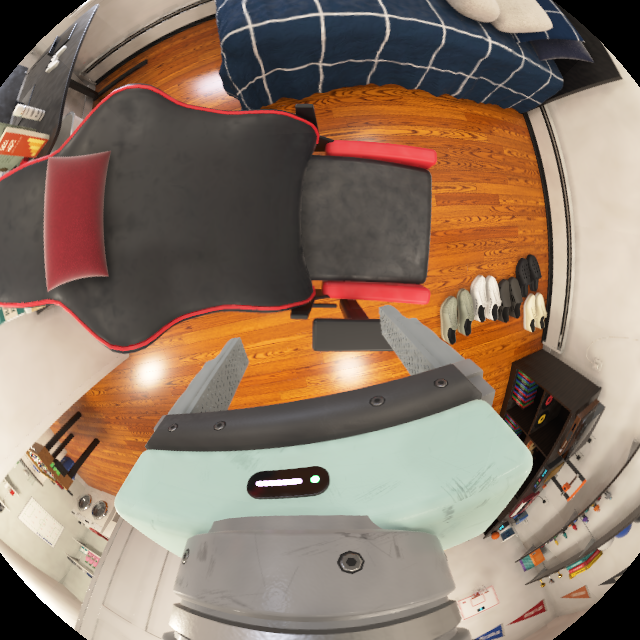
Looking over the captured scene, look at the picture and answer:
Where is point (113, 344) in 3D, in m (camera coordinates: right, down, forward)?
(-0.353, 0.042, 0.299)

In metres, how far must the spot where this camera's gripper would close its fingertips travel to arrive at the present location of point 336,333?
0.36

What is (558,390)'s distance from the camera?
1006 millimetres

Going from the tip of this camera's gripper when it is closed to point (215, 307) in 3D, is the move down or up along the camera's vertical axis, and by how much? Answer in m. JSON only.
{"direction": "up", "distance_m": 0.038}

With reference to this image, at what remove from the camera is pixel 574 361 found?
3.557ft

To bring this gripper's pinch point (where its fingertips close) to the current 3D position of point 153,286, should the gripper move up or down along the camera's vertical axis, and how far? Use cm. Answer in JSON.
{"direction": "up", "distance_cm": 7.3}

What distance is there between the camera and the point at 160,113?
0.791 ft

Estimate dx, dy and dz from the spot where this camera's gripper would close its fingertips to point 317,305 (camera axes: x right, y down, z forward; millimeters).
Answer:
(-1, -58, 562)

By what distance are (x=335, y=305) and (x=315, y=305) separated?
2.48 inches

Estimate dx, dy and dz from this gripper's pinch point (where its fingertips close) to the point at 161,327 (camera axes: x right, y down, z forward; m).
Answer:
(-0.281, 0.001, 0.182)

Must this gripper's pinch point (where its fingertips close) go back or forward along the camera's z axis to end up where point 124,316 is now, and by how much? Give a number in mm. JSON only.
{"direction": "forward", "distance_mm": 130}

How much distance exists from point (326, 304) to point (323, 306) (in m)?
0.01

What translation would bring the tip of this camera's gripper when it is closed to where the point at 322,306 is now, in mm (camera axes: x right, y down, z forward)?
(15, -55, 563)

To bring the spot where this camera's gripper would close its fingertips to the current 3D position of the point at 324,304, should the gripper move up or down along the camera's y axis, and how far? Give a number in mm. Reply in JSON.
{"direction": "up", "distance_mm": 61}

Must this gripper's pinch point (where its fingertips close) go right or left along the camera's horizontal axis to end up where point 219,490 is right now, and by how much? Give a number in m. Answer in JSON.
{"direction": "left", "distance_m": 0.017}

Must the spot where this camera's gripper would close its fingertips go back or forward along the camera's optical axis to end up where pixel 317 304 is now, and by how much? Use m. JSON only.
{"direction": "forward", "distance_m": 0.562}

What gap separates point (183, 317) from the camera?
401 mm

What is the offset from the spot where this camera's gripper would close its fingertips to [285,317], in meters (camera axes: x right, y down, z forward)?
(-0.183, -0.026, 1.115)

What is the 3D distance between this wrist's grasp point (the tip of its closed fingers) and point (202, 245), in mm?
363
